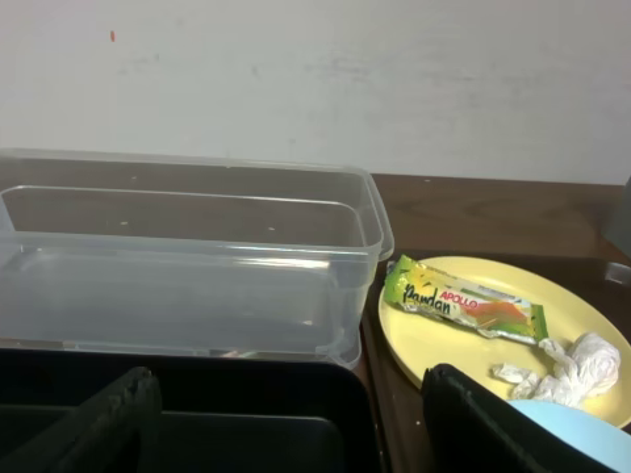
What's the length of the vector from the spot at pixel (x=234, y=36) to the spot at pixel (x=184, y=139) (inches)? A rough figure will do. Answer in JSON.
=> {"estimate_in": 6}
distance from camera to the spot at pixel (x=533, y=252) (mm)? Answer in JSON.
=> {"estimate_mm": 475}
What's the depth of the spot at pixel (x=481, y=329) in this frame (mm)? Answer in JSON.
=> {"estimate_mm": 347}
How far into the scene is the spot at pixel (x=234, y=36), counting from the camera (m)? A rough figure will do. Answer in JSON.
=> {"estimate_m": 0.52}
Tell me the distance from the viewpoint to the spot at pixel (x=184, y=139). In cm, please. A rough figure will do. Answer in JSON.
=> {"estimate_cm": 58}
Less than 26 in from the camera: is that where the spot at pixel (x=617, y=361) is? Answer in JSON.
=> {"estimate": true}
